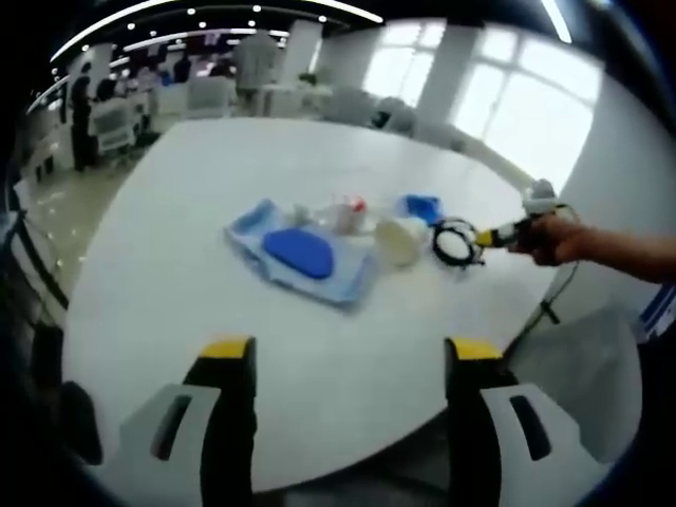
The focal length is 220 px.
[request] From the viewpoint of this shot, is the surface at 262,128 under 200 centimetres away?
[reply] yep
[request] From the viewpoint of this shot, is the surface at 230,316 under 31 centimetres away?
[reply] yep
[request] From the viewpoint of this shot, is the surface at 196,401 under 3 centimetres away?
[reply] nope
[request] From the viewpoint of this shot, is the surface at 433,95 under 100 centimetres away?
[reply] nope
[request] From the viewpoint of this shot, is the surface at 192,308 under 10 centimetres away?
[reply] nope
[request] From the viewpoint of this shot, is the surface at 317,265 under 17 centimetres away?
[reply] nope
